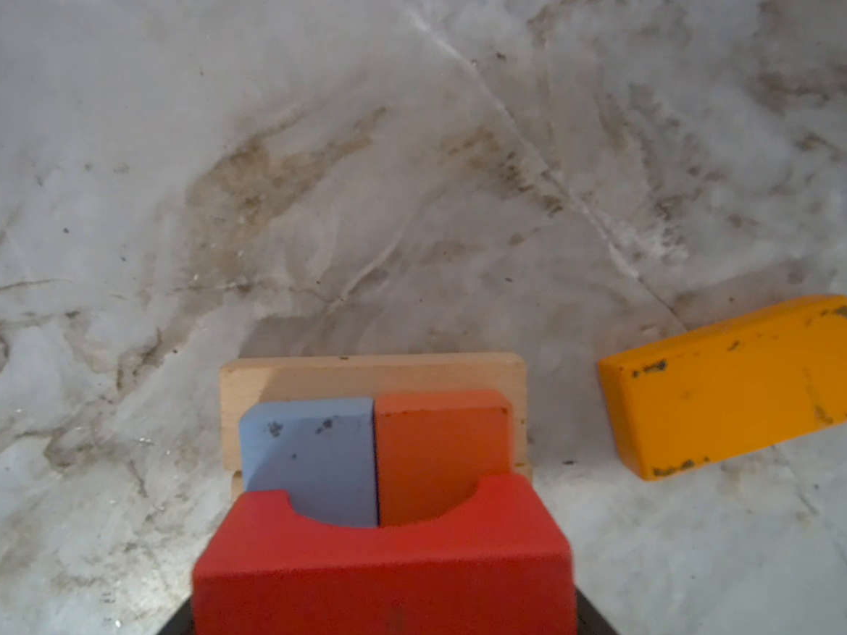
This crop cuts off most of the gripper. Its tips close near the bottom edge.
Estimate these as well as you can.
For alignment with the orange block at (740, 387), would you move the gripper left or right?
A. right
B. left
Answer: A
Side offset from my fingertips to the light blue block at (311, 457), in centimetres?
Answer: 1.5 cm to the left
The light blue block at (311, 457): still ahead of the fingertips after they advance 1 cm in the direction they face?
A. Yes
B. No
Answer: A
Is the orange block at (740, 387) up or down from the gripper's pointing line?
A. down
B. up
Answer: B
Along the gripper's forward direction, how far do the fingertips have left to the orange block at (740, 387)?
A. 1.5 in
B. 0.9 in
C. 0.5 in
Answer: A
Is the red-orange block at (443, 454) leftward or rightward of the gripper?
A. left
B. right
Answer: B
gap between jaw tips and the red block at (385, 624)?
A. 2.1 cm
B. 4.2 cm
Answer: A
